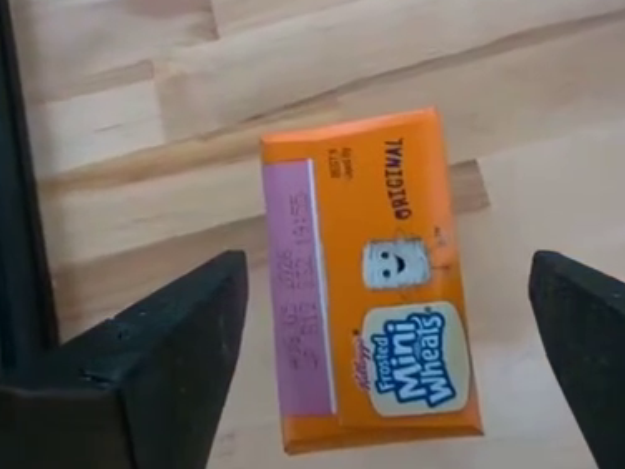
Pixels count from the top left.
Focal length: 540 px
Q: Give the true size of the orange cereal box along its longest axis. Use mm. No need to be exact.
A: roughly 69 millimeters
Q: Could you tell me the width of the orange cereal box in mm? No need to be exact.
A: roughly 41 millimeters
